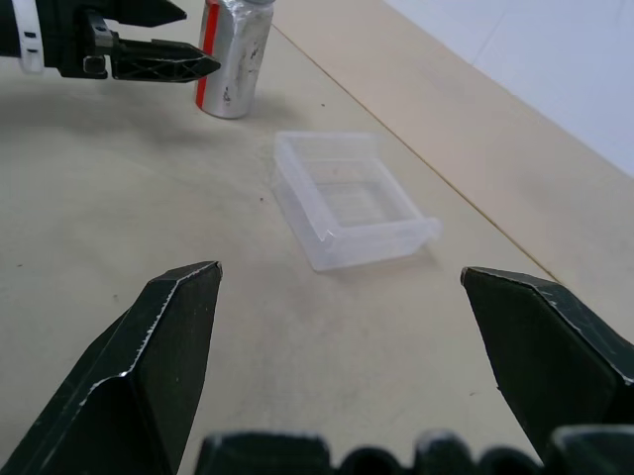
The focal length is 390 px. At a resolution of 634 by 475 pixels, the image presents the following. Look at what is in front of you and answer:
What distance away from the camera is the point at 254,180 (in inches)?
11.99

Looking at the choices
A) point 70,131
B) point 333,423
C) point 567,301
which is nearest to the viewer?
point 567,301

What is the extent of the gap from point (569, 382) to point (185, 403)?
7.0cm

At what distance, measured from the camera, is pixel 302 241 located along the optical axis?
272mm

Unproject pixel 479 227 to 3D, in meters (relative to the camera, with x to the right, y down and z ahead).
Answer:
(0.153, -0.009, 0.356)

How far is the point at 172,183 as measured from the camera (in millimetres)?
275

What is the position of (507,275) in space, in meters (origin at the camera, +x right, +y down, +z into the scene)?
(0.044, 0.009, 0.087)

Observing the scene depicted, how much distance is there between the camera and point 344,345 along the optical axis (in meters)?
0.231

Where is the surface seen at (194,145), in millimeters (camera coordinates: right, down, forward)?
(-94, -72, 310)

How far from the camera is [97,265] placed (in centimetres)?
21.4

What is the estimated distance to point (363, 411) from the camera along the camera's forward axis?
207mm

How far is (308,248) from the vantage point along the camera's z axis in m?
0.267

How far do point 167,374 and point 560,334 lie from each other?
0.069m

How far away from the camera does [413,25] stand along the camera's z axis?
0.787m

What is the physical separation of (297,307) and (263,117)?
0.679ft

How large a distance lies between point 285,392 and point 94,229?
0.146 metres

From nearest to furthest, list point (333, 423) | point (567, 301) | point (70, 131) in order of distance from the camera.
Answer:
point (567, 301) → point (333, 423) → point (70, 131)

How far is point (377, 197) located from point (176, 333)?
0.282m

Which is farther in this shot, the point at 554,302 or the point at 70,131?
the point at 70,131

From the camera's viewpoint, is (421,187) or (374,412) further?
(421,187)

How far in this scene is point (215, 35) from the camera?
0.978 ft

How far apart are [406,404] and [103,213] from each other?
21.2 cm

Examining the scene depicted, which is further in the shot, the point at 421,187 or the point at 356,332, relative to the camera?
the point at 421,187
